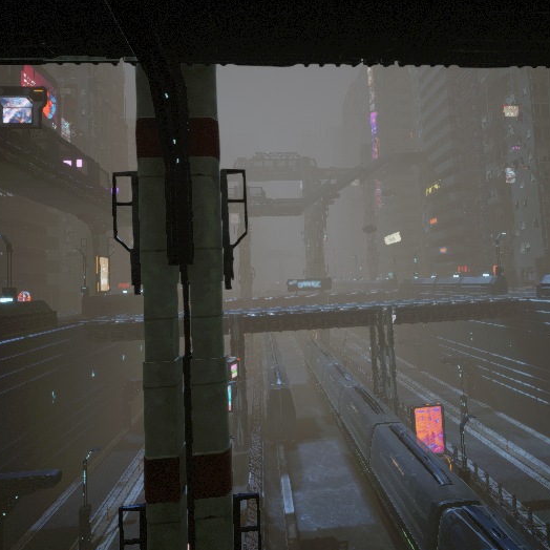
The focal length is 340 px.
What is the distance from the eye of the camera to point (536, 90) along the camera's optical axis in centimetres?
4289

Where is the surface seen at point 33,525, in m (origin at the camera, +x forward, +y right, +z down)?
(22.47, -15.27, 15.81)

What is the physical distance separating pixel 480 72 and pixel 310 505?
63.9 m

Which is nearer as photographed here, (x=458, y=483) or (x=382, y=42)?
(x=382, y=42)

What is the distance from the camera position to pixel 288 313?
32.3m

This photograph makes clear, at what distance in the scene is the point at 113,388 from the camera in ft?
113

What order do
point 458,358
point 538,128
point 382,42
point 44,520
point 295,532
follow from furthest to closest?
1. point 538,128
2. point 458,358
3. point 44,520
4. point 295,532
5. point 382,42

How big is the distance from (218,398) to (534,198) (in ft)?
168

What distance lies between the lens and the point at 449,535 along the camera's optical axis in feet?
47.4

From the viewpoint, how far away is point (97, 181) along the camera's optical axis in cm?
3359

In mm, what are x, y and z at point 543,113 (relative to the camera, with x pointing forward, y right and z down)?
(42852, 35940, -21590)

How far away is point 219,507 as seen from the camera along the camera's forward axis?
9.01 m

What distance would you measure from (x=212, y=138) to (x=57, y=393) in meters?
24.8

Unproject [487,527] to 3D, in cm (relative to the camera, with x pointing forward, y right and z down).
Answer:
(1240, 784, 927)

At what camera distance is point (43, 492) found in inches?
939

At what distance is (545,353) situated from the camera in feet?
93.8

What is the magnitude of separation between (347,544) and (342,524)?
1.64 meters

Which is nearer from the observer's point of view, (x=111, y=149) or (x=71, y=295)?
(x=71, y=295)

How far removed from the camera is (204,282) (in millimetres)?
9165

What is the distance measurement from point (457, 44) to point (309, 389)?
153 feet

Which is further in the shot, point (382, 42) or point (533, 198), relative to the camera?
point (533, 198)

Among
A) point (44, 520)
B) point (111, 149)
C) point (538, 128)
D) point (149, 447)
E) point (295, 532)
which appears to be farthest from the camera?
point (111, 149)

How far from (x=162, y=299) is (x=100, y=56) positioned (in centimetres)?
609
